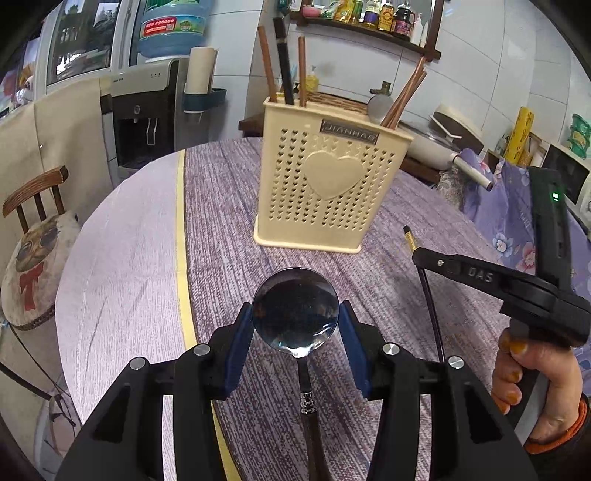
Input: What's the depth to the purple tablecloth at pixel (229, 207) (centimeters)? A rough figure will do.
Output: 30
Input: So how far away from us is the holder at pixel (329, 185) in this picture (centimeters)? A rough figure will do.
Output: 21
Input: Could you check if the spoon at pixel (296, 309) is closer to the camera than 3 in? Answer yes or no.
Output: No
